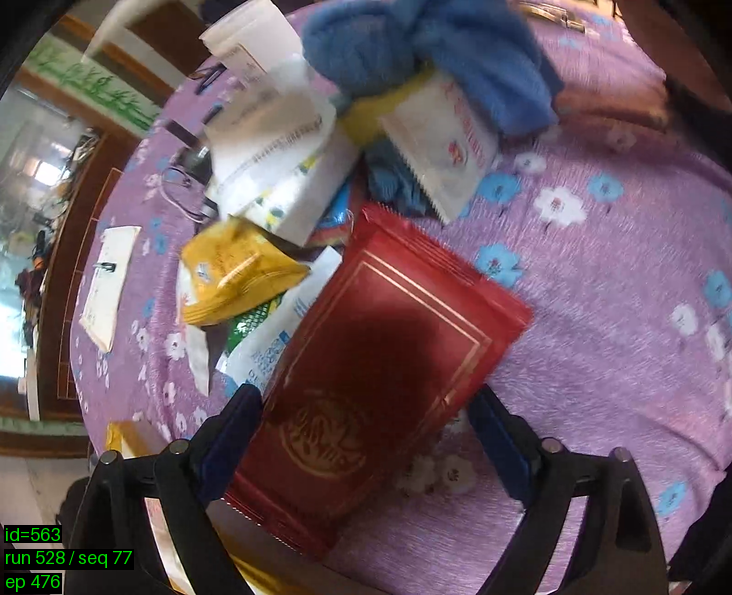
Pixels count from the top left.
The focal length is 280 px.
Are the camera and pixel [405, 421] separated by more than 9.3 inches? No
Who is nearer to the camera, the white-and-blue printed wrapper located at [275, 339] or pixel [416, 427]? pixel [416, 427]
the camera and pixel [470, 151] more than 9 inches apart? No
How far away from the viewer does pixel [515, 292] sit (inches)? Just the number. 4.4
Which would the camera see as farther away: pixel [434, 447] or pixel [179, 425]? pixel [179, 425]
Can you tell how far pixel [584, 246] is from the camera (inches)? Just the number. 4.0
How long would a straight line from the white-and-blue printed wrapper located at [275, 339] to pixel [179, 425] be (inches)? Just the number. 5.5
